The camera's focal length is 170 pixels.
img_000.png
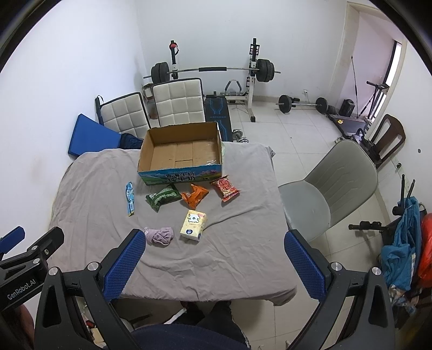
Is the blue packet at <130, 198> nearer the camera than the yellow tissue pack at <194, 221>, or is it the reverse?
yellow tissue pack
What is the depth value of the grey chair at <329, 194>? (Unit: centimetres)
88.2
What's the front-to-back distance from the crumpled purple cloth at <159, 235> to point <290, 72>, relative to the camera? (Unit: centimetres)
138.7
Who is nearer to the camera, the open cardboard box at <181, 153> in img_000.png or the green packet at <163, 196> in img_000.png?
green packet
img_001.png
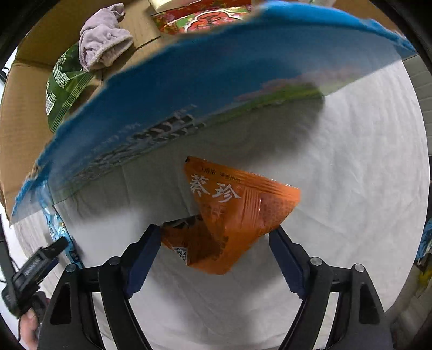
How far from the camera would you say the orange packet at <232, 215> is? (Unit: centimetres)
9.2
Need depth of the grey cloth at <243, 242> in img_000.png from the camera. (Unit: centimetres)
53.7
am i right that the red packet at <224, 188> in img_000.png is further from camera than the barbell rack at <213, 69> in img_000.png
No
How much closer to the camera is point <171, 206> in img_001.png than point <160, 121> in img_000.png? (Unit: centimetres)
115.2
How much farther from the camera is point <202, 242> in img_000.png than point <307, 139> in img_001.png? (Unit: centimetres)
42.5
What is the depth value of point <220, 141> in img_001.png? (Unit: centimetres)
12.8
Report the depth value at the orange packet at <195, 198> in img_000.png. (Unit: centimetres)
60.1
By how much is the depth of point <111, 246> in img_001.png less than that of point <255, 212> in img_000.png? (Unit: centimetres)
43.7
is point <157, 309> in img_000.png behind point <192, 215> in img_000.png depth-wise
Yes
